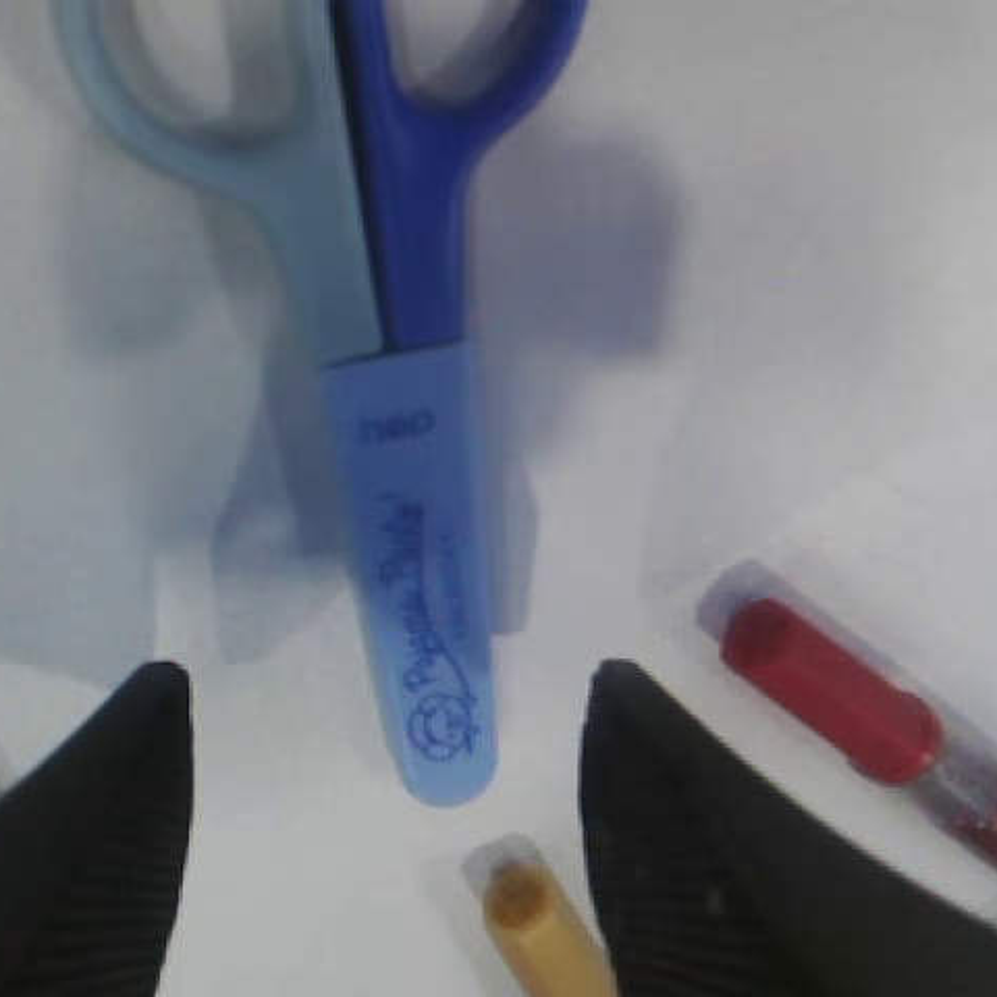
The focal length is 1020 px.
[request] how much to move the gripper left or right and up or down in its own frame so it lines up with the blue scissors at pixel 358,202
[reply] left by 4 mm; up by 60 mm
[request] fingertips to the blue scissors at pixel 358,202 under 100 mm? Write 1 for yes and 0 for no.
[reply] 1
